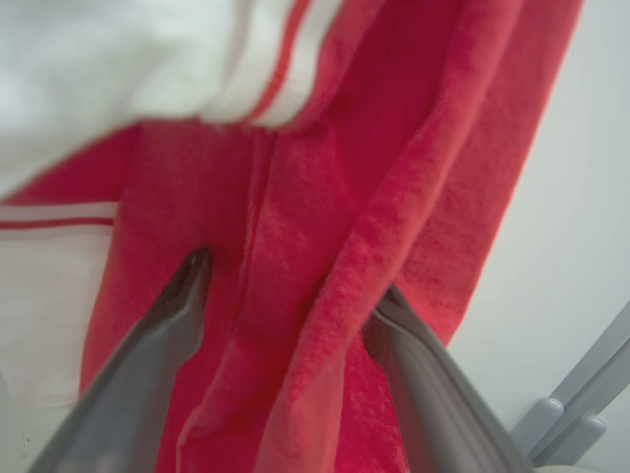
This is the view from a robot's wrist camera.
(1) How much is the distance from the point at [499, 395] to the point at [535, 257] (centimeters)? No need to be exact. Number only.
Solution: 25
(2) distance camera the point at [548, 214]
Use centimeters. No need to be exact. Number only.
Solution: 55
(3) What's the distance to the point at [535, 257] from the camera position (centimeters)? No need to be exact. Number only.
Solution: 57
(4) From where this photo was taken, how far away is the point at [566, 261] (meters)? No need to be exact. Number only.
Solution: 0.56
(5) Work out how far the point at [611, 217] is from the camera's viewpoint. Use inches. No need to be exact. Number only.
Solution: 21
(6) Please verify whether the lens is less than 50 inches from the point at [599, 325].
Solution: Yes
